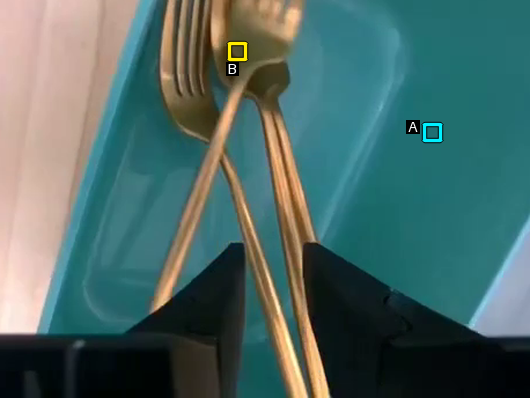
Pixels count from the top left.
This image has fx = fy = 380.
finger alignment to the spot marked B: 0.012 meters to the left, 0.056 meters up
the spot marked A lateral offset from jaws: 0.072 meters to the right
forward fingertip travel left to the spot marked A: 0.066 meters
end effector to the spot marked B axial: 0.038 meters
